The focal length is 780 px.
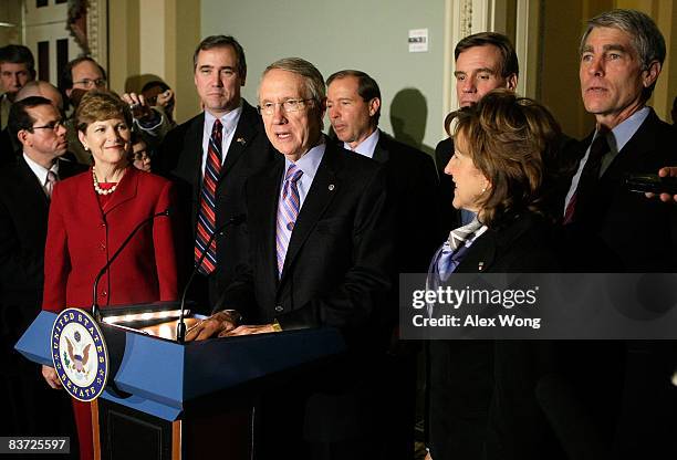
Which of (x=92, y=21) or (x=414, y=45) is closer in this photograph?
(x=414, y=45)

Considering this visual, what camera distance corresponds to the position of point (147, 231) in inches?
109

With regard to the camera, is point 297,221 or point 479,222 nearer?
point 479,222

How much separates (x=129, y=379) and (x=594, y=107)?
1.43 meters

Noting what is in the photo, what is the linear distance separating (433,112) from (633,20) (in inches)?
85.0

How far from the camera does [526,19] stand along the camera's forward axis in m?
4.26

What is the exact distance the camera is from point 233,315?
6.42 feet

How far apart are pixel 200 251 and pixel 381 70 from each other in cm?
200

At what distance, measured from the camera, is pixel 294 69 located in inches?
81.9

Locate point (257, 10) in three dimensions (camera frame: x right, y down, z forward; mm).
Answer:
(-541, -1461, 5168)

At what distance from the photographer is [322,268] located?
2.03m

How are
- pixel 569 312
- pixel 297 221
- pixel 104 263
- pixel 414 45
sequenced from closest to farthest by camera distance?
pixel 569 312, pixel 297 221, pixel 104 263, pixel 414 45

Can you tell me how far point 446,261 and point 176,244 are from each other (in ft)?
4.52

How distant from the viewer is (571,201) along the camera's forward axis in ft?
7.12

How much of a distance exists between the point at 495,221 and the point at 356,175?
57 centimetres

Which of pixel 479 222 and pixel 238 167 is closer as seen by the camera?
pixel 479 222

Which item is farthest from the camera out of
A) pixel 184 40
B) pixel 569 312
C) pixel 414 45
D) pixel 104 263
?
pixel 184 40

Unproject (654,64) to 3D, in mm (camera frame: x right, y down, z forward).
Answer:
(875, -458, 2150)

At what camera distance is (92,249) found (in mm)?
2680

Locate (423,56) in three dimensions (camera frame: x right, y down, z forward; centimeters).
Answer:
(47, -96, 431)

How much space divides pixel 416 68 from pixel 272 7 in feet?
4.13

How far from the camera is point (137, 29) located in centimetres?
565

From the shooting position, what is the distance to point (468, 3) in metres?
4.03
